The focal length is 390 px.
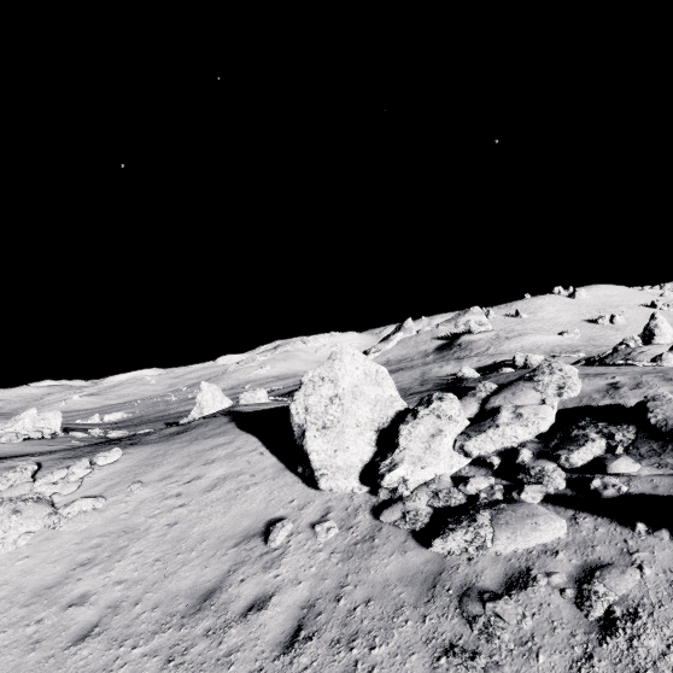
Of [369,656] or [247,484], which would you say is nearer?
[369,656]

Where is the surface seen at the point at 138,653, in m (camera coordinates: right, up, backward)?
(-3.25, -5.23, -6.05)

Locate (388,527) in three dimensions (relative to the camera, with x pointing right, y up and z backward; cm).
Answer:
(100, -374, -733)

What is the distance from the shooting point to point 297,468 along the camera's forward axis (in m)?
10.2

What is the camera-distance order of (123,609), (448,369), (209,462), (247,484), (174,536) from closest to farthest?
(123,609) < (174,536) < (247,484) < (209,462) < (448,369)

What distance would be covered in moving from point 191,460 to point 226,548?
17.9 ft

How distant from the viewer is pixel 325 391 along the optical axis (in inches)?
418

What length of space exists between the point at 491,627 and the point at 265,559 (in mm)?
4343

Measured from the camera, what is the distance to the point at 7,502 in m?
11.4

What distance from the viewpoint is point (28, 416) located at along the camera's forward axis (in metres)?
30.2

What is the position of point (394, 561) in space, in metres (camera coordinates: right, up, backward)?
(0.98, -3.84, -6.40)

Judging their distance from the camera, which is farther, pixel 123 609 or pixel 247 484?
pixel 247 484

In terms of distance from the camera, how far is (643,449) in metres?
6.58

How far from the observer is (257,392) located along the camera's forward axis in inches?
1485

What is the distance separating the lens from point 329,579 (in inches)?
256

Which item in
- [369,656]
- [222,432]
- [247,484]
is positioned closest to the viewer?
[369,656]

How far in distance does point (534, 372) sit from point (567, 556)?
6.01 m

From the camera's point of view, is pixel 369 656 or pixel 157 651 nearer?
pixel 369 656

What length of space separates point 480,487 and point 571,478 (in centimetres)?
156

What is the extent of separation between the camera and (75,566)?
862 cm

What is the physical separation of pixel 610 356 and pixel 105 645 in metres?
34.7

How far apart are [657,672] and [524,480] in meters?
3.43

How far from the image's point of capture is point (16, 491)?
12.2m
